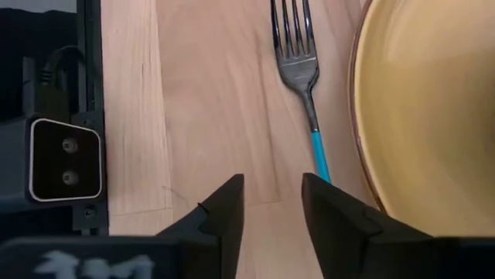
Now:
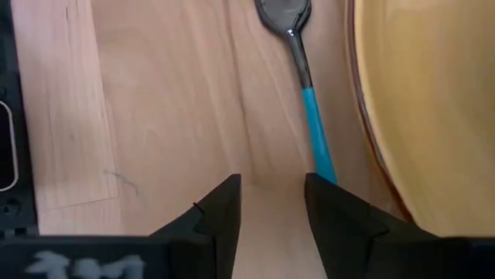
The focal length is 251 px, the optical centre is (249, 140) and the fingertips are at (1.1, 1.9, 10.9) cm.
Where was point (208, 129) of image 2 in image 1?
[244, 158]
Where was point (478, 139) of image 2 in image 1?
[450, 174]
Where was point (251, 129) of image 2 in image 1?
[277, 160]
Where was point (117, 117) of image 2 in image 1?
[175, 145]
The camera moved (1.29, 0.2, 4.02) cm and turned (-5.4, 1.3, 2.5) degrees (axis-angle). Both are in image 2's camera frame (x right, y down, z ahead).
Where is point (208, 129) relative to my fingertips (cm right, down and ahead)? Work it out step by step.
In image 1: (244, 158)
Lens distortion: small
Corrected for the turn = (244, 158) rotated by (5.4, -1.3, -2.5) degrees = (239, 135)
Shift in x = 239 − 208 = 31 px
Pixels from centre = 239 − 249 = -10 px
Depth = (focal length × move right − pixels from centre × move ahead) / shift = (251 × 1.29 − (-10) × 4.02) / 31 = (323.79 − (-40.2)) / 31 = 363.99 / 31 = 11.7 cm
Right of the camera = (x − centre x) × depth / focal length = (208 − 249) × 11.7 / 251 = -1.9 cm
Down from the camera = (y − centre y) × depth / focal length = (129 − 140) × 11.7 / 251 = -0.5 cm
Offset = (right, down, depth) − fingertips = (-1.9, -0.5, 11.7) − (1.1, 1.9, 10.9) = (-3.0, -2.4, 0.8) cm
Would the fingertips close on that exact spot? no
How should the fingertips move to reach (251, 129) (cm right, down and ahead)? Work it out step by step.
In image 1: (277, 160)
Lens distortion: small
Corrected for the turn = (277, 160) rotated by (5.4, -1.3, -2.5) degrees = (272, 135)
Shift in x = 272 − 251 = 21 px
Pixels from centre = 272 − 249 = 23 px
Depth = (focal length × move right − pixels from centre × move ahead) / shift = (251 × 1.29 − 23 × 4.02) / 21 = (323.79 − 92.46) / 21 = 231.33 / 21 = 11.0 cm
Right of the camera = (x − centre x) × depth / focal length = (251 − 249) × 11.0 / 251 = 0.1 cm
Down from the camera = (y − centre y) × depth / focal length = (129 − 140) × 11.0 / 251 = -0.5 cm
Offset = (right, down, depth) − fingertips = (0.1, -0.5, 11.0) − (1.1, 1.9, 10.9) = (-1.0, -2.4, 0.1) cm
Would the fingertips close on that exact spot? no
